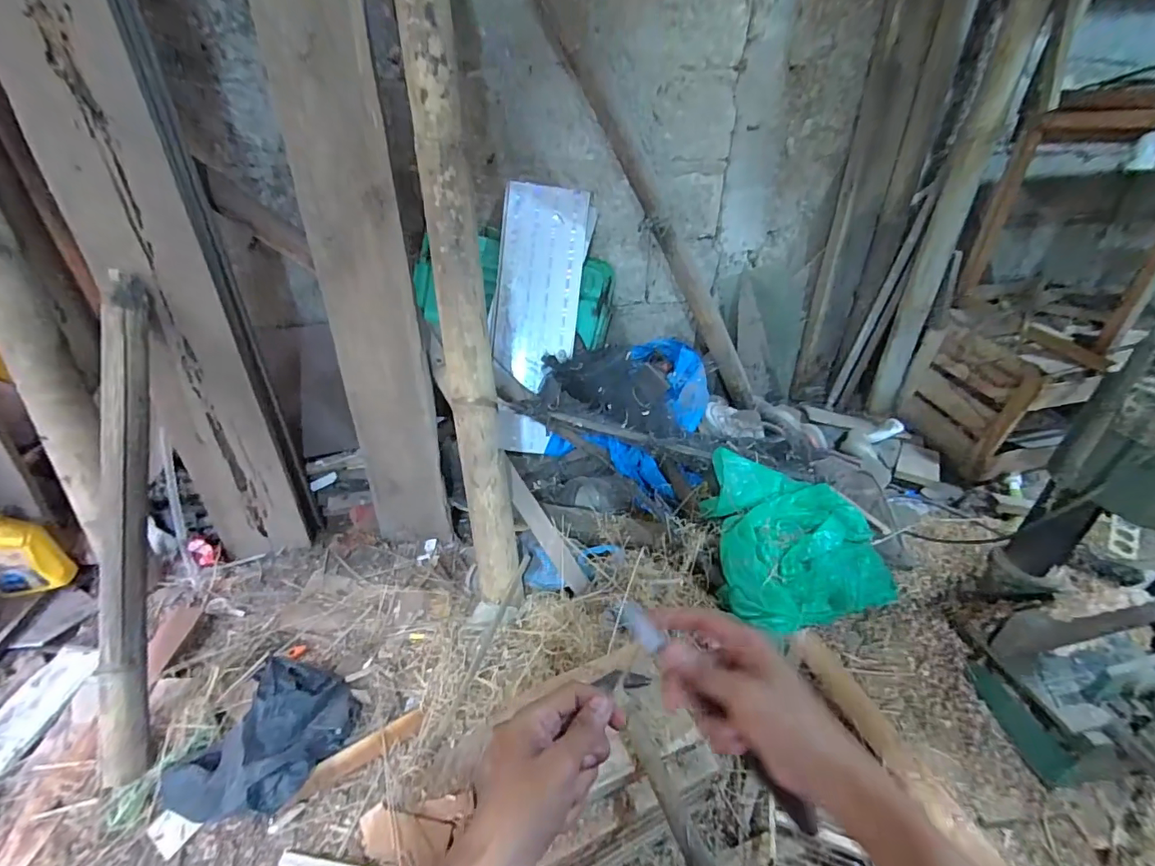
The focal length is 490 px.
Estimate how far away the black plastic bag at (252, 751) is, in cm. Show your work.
Endpoints: (334, 671), (194, 823)
True size ≈ 32.7 cm
Apparent size = sqrt((334 - 194)^2 + (823 - 671)^2) = 207 px
Distance from the camera = focal length * true size / apparent size = 490 * 32.7 / 207 = 77.4 cm
